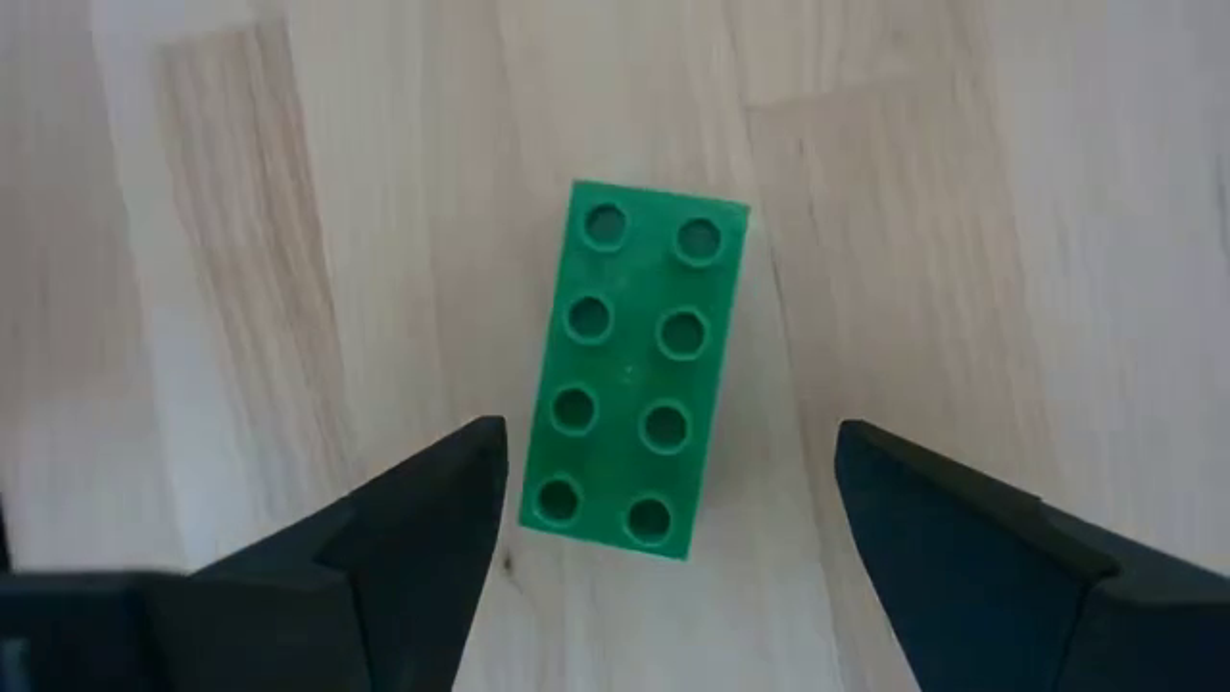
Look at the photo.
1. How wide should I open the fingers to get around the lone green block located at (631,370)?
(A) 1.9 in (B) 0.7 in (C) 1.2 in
C
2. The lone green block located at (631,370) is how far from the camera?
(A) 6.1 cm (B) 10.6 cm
B
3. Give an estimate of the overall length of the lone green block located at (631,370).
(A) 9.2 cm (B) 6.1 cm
B
